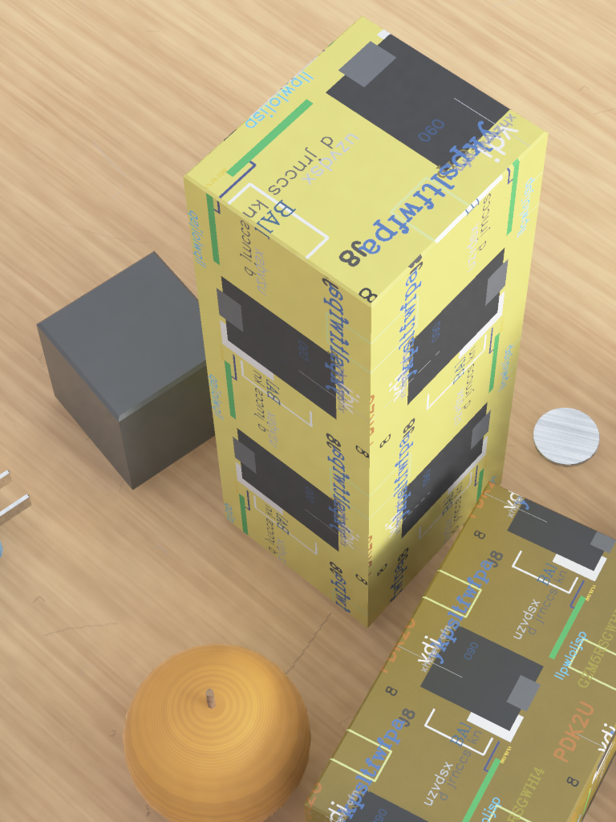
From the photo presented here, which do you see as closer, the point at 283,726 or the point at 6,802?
the point at 283,726

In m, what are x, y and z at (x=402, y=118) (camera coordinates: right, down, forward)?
(0.026, -0.082, 0.539)

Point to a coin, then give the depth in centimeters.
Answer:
(565,437), 71.7 centimeters

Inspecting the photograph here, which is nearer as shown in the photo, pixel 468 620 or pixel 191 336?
pixel 468 620

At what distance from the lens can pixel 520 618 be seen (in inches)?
24.12

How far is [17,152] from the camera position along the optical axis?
79.4 cm

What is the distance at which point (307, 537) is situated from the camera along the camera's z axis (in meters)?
0.659

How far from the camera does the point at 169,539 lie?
70.1cm

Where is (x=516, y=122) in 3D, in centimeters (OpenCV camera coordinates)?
(5.8, -8.0, 53.7)

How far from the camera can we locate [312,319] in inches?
21.15

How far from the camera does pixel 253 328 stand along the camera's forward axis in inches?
22.40

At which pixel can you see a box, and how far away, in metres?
(364, 310), 0.511 metres

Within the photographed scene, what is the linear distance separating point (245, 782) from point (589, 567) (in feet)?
0.425

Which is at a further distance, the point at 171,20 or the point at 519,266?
the point at 171,20

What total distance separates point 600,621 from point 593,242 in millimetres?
204

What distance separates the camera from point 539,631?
0.610 m

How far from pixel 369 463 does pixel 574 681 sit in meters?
0.097

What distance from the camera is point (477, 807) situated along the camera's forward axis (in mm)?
581

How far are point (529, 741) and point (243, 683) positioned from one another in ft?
0.302
